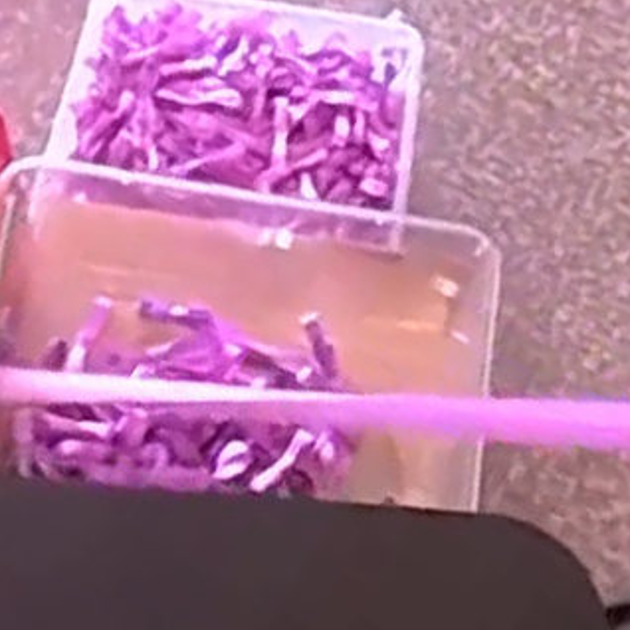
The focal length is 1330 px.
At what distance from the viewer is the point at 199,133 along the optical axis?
1.159 meters

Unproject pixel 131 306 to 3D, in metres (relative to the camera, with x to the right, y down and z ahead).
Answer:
(-0.123, -0.007, 0.909)

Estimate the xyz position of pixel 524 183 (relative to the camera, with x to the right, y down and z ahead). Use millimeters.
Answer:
(211, -133, 1325)

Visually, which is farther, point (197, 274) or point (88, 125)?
point (88, 125)

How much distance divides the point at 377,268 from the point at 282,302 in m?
0.071

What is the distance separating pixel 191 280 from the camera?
3.065ft

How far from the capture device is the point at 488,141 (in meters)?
1.337

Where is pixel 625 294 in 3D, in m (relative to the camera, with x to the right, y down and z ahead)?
(0.302, -0.020, 1.281)

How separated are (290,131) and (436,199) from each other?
0.674ft

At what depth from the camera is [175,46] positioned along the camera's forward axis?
1200mm

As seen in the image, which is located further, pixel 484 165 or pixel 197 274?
pixel 484 165

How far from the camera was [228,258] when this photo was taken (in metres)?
0.935

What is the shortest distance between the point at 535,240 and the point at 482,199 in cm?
6.7

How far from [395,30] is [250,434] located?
20.50 inches

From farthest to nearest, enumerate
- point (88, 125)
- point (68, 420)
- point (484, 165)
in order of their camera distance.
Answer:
point (484, 165)
point (88, 125)
point (68, 420)

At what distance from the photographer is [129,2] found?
123.1 centimetres

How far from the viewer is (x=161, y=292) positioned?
0.933 meters

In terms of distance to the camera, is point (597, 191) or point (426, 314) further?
point (597, 191)

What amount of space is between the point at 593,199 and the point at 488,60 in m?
0.191

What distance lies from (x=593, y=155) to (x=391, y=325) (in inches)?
19.71

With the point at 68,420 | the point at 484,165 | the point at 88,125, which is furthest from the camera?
the point at 484,165

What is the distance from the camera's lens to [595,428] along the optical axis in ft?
1.188

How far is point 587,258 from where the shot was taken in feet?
4.251
